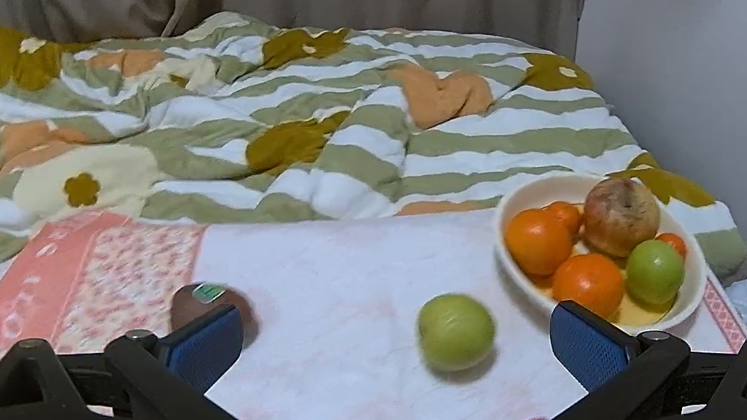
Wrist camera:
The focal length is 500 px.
Grasp planning: width of the green apple located at (455, 324)?
1. 0.024 meters
2. 0.035 meters
3. 0.075 meters
4. 0.051 meters
4. 0.051 meters
What's the camera depth reading for the green apple located at (455, 324)?
1. 0.498 meters
2. 0.317 meters
2. 0.317 meters
